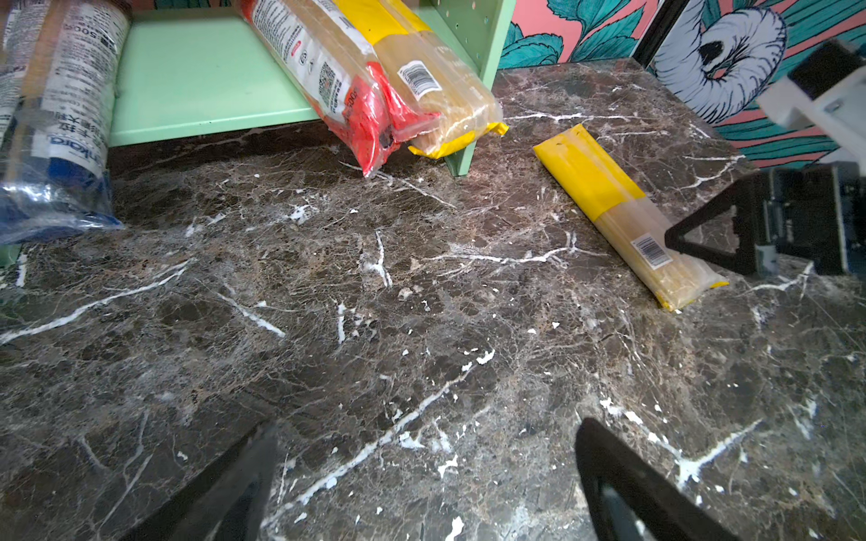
### Lateral avoidance of the red-ended pack near <317, 46>: which direction should the gripper move?
A. left B. right
B

### The yellow-ended pack near <629, 220> right or left of gripper?
A. right B. left
A

### To end up at the printed pasta pack near <431, 77>, should the yellow-ended pack near <629, 220> be nudged left or right?
A. right B. left
B

